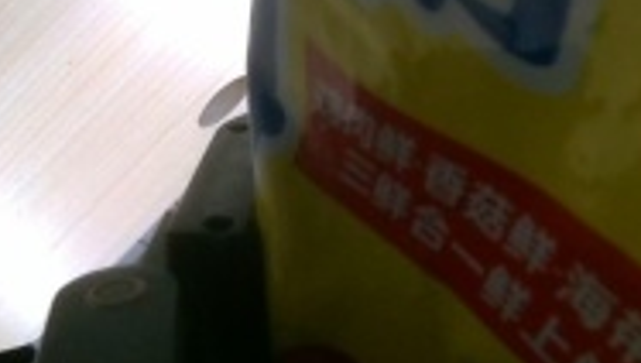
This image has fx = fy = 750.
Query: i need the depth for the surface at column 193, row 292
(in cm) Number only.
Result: 9
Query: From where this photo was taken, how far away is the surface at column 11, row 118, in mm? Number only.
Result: 280
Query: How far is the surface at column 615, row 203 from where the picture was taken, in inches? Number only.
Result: 2
